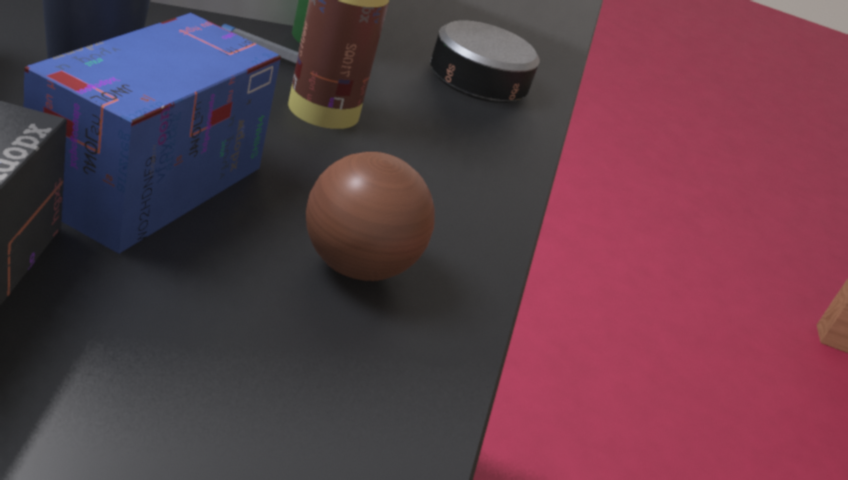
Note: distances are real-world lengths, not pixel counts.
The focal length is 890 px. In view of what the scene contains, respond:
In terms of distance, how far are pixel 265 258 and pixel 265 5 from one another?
0.32 metres

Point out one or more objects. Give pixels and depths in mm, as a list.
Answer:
- ball [370,216]: 430 mm
- can [484,61]: 685 mm

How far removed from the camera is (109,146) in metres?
0.41

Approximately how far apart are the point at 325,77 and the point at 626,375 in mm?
1362

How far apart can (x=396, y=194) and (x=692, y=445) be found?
140.9 centimetres

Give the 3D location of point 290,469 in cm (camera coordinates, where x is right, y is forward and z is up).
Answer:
(-5.4, 35.8, -9.2)

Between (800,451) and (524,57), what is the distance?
1355mm

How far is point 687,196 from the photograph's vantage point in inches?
100.61

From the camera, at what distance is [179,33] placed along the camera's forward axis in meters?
0.48

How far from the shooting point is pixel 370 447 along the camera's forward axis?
37.9cm

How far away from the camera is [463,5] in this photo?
2.893 ft

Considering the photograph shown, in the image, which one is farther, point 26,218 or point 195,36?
point 195,36

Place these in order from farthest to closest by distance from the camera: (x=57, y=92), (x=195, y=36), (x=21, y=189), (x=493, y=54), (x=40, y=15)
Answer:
(x=493, y=54), (x=40, y=15), (x=195, y=36), (x=57, y=92), (x=21, y=189)

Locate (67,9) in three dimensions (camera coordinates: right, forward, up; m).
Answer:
(-0.211, 0.526, 0.136)

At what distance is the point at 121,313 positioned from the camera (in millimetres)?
405

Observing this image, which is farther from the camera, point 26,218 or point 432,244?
point 432,244

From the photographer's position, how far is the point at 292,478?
355 mm

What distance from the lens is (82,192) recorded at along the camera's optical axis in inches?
16.90
